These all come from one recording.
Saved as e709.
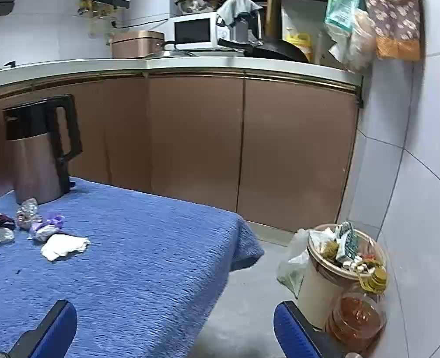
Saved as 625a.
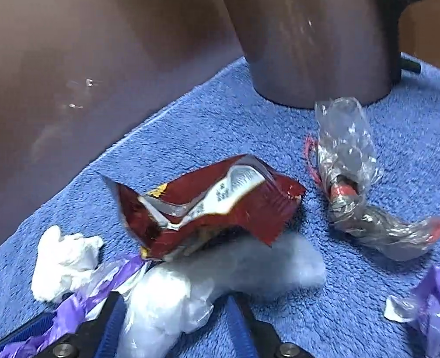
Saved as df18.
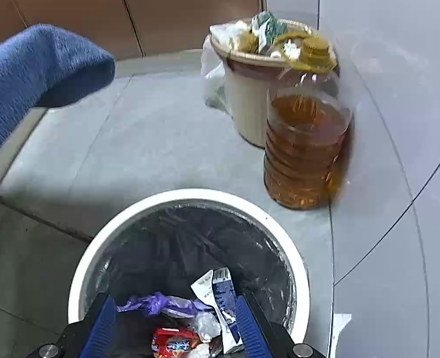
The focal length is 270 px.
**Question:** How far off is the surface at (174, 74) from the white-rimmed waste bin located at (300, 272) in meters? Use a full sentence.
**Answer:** A string stretched from the white-rimmed waste bin located at (300, 272) to the surface at (174, 74) would measure 0.952 meters.

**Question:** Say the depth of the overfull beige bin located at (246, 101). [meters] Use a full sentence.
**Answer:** In camera coordinates, the overfull beige bin located at (246, 101) has a depth of 0.600 meters.

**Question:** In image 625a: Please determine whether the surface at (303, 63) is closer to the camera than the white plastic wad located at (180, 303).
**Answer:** no

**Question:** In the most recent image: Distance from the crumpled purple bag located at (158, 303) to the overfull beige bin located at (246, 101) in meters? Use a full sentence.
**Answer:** Measured in 3D, the distance from the overfull beige bin located at (246, 101) to the crumpled purple bag located at (158, 303) is 0.460 meters.

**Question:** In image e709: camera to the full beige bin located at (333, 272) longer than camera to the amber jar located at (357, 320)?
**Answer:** yes

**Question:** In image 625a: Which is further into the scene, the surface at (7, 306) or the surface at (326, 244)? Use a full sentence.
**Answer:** Of the surface at (7, 306) and the surface at (326, 244), the more remote from the camera is the surface at (7, 306).

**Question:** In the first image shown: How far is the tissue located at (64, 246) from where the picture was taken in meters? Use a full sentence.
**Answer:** The distance from the camera to the tissue located at (64, 246) comes out to 0.359 meters.

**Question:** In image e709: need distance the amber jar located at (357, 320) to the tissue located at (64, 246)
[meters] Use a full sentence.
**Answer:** The real-world distance between the amber jar located at (357, 320) and the tissue located at (64, 246) is approximately 0.689 meters.

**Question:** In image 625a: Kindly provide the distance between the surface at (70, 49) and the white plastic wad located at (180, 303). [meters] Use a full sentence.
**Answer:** The real-world distance between the surface at (70, 49) and the white plastic wad located at (180, 303) is approximately 0.260 meters.

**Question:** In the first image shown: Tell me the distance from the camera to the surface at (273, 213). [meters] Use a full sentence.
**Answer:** The depth at the surface at (273, 213) is 1.173 meters.

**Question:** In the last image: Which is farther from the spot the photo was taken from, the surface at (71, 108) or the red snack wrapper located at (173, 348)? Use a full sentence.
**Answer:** When the surface at (71, 108) and the red snack wrapper located at (173, 348) are compared by camera distance, the farther is the surface at (71, 108).

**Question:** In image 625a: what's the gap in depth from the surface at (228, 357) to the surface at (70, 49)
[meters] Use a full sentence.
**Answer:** The surface at (70, 49) is more remote from the camera than the surface at (228, 357) by 0.119 meters.

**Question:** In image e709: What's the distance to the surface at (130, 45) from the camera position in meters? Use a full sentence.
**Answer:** From the lens, the surface at (130, 45) is about 1.372 meters away.

